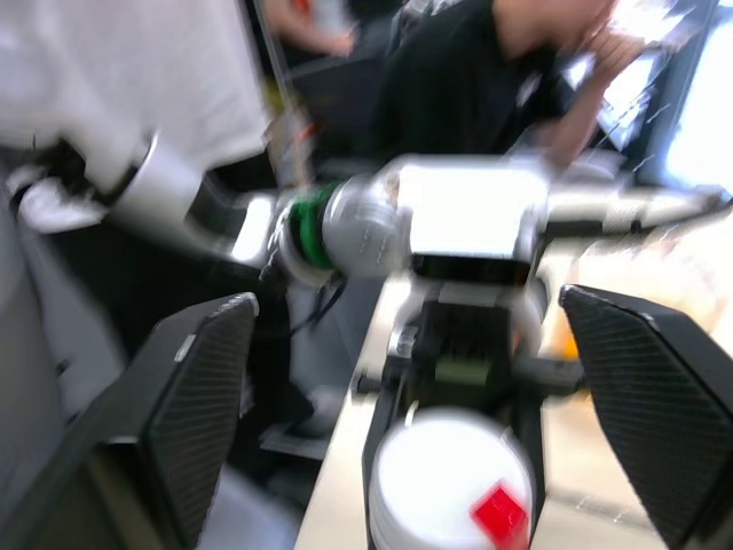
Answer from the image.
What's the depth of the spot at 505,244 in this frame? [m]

around 0.146 metres

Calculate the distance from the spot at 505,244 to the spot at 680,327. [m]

around 0.076 metres

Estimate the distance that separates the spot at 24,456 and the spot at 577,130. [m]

around 0.984 metres

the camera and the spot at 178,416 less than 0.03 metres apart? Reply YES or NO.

NO

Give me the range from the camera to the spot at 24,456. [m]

around 0.272 metres

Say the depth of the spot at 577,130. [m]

around 0.907 metres

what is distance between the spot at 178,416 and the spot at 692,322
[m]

around 0.082 metres

